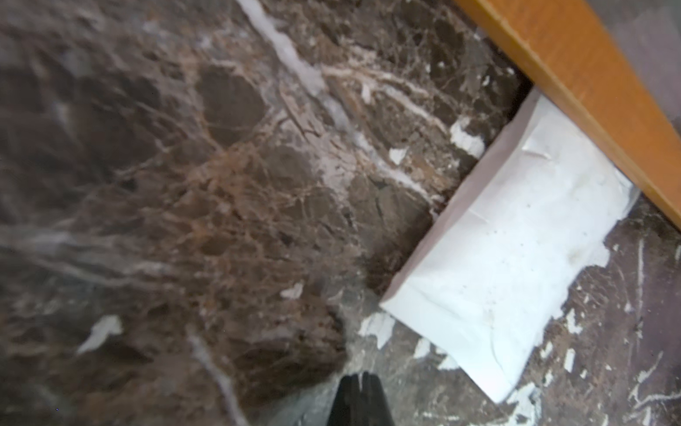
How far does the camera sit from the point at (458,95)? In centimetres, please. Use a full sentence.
In camera coordinates, the point at (458,95) has a depth of 10.2 centimetres.
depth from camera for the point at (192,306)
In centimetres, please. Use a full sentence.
The depth of the point at (192,306) is 8.1 centimetres.
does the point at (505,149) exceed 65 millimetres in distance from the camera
yes
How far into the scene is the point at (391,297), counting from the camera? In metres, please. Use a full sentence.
The camera sees the point at (391,297) at a depth of 0.095 metres.
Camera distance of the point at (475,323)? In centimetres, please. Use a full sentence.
The camera is separated from the point at (475,323) by 10.7 centimetres.
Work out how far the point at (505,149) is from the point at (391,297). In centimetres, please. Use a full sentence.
In the real scene, the point at (505,149) and the point at (391,297) are separated by 6.6 centimetres, point to point.
